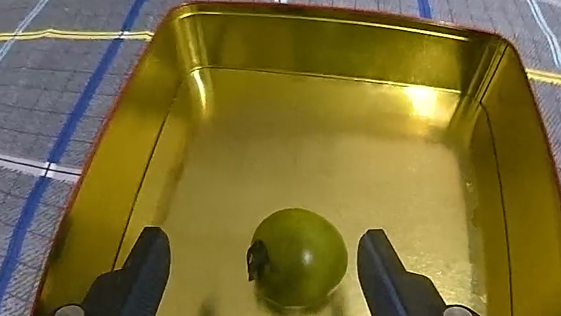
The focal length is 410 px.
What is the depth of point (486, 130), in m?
0.196
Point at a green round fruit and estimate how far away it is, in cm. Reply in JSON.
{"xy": [298, 256], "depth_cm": 13.4}
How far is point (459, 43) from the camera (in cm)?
18.3
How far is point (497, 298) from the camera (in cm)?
14.5
